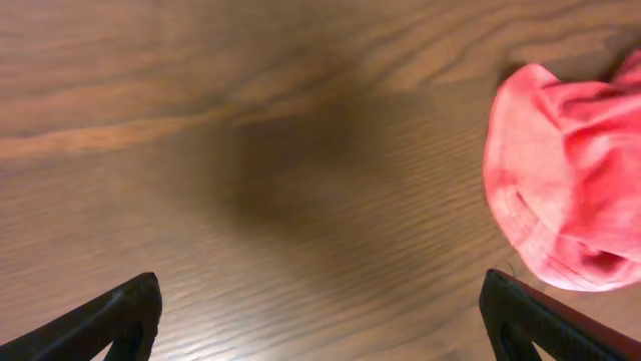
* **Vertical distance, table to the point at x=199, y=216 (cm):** 0.0
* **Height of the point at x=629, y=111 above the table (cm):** 1.7
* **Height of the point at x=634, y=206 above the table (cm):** 1.5
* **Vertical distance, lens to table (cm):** 21.2
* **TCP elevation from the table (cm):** 11.4
